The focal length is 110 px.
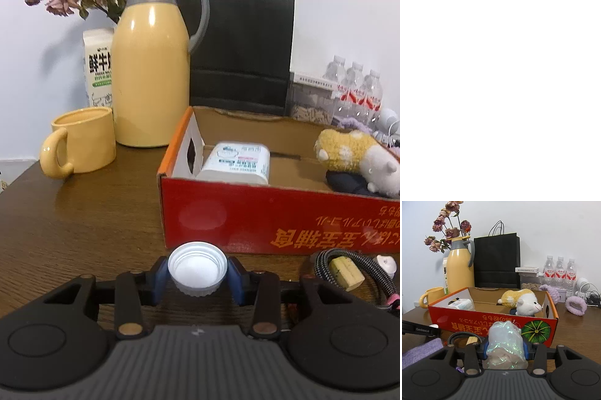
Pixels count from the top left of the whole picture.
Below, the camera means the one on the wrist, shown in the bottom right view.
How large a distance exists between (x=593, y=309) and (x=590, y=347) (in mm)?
311

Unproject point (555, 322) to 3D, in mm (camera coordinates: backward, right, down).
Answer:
(-186, 98, 38)

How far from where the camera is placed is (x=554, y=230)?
0.500 m

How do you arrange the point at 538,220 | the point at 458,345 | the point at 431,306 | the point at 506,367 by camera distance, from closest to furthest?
the point at 506,367 < the point at 458,345 < the point at 431,306 < the point at 538,220

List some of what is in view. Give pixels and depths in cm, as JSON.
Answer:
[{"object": "shiny plastic bag", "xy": [505, 343], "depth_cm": 10.0}]

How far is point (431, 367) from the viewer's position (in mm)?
49

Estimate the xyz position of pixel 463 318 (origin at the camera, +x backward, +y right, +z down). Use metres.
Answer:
(-0.239, -0.085, 0.039)

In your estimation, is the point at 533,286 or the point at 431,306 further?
the point at 533,286

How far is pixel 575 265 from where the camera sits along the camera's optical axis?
1.649 feet

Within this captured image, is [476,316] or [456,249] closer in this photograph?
[476,316]

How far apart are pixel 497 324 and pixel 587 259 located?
668 millimetres

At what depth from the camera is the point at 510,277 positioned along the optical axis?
1.805 feet

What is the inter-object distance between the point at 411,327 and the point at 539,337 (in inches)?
9.25

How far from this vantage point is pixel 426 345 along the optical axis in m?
0.151

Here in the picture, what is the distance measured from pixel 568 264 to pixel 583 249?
5.89 inches

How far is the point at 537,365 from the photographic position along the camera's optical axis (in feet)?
0.190

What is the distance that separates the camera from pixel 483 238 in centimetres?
54.5

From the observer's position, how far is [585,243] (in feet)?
1.504
